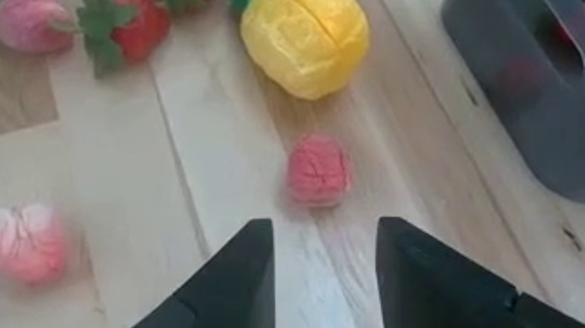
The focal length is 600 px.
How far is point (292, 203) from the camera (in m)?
0.245
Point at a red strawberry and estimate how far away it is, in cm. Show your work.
Pixel: (124, 22)
Edge pixels: (82, 32), (156, 7)
Size in the image = sqrt((156 - 82)^2 + (32 - 7)^2) = 78 px
Real size ≈ 3.3 cm
Depth = focal length * real size / size in the image = 600 * 3.3 / 78 = 25.4 cm
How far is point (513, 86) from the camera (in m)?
0.255
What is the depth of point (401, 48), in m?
0.287
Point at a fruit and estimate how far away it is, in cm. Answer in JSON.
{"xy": [301, 17], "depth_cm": 23.6}
